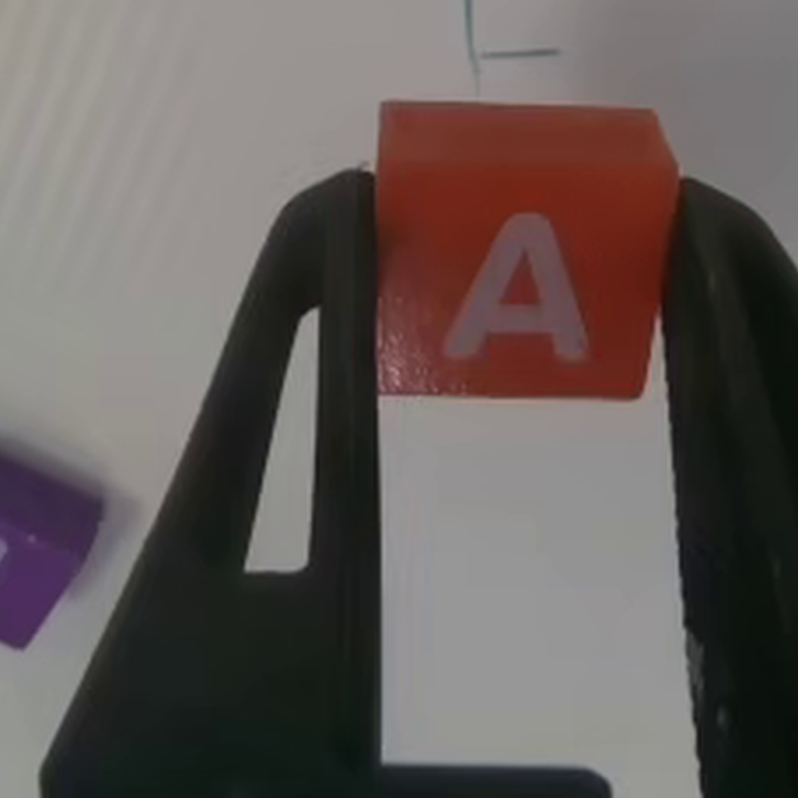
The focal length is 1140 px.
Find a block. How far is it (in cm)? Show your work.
Location: (523, 197)
Opposite edges: (522, 393), (528, 106)
Span in pixels = √((528 − 522)² + (393 − 106)²) = 287 px
Real span ≈ 3.2 cm
Depth = focal length × real span / span in pixels = 1140 × 3.2 / 287 = 12.7 cm
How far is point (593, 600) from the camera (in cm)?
22.8
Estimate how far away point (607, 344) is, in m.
0.125
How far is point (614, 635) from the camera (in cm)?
23.3
